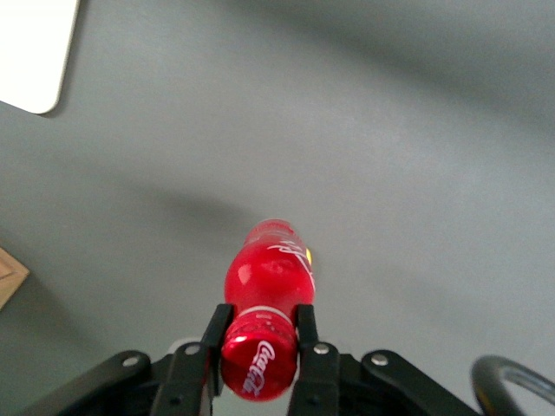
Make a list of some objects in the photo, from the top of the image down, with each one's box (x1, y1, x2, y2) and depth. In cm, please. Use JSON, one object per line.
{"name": "white rectangular object", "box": [0, 0, 79, 114], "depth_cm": 49.0}
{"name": "brown wooden block", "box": [0, 248, 29, 309], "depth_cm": 54.5}

